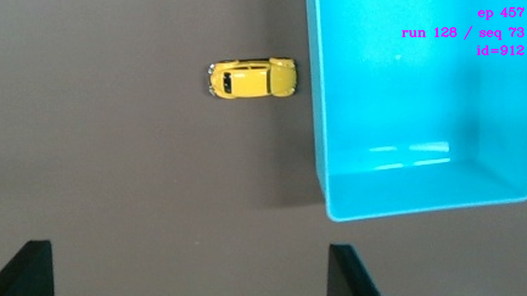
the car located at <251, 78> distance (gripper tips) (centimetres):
40
